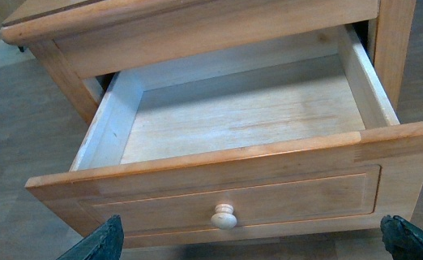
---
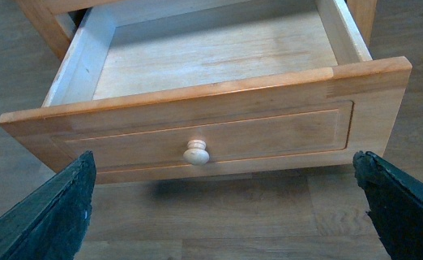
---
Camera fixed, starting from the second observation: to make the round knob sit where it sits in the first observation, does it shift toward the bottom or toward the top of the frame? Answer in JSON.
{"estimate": "toward the bottom"}
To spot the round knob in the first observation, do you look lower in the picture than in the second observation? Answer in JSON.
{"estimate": "yes"}
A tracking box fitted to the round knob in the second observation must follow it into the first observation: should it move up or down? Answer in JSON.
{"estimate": "down"}
